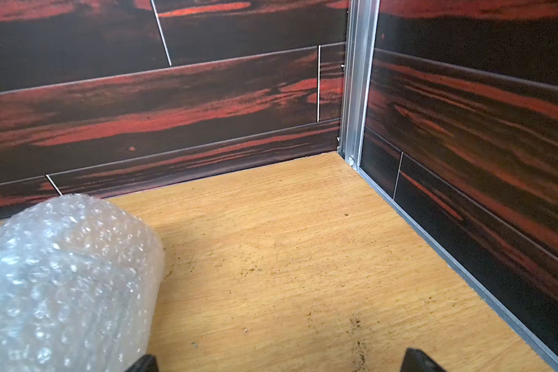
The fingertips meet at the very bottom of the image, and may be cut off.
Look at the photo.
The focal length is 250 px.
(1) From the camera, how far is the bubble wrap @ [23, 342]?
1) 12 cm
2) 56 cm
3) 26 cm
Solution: 1
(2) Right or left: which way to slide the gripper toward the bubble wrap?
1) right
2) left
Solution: 2
